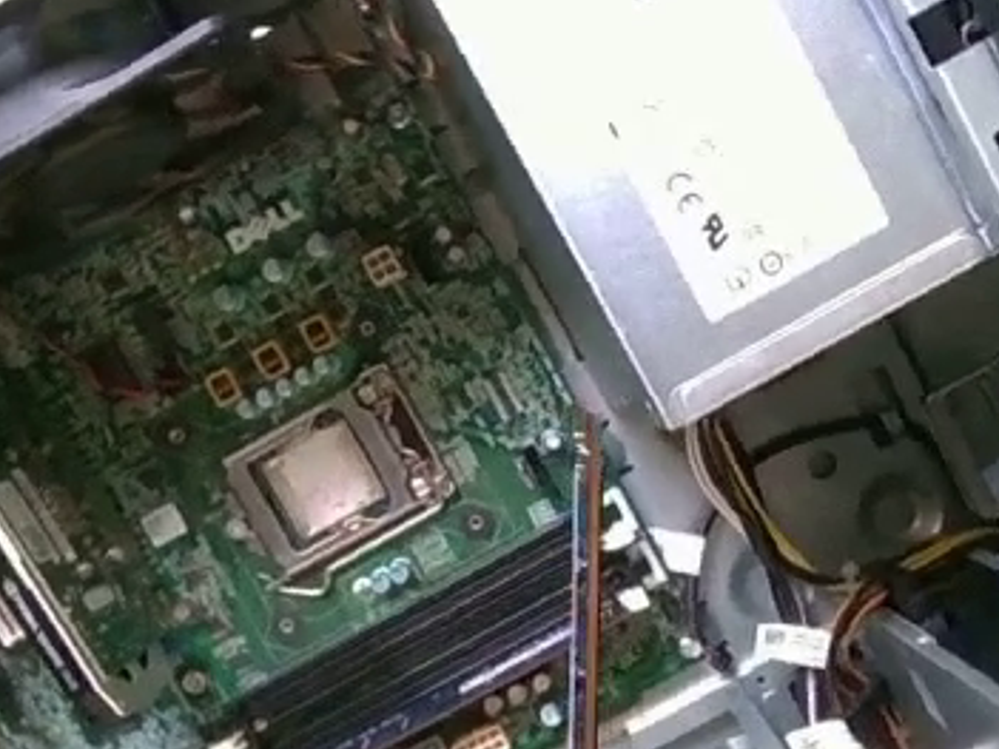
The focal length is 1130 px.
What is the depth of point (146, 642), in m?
0.356
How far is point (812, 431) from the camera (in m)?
0.389
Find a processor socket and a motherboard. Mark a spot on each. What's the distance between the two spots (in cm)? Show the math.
Processor socket: pixel (345, 474), depth ≈ 38.0 cm
Motherboard: pixel (200, 474), depth ≈ 38.6 cm
Offset across the image ≈ 5.1 cm
Depth offset = 38.6 - 38.0 = 0.6 cm
Distance = sqrt(offset across the image^2 + depth offset^2) = sqrt(5.1^2 + 0.6^2) = 5.1 cm
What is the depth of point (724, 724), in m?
0.410
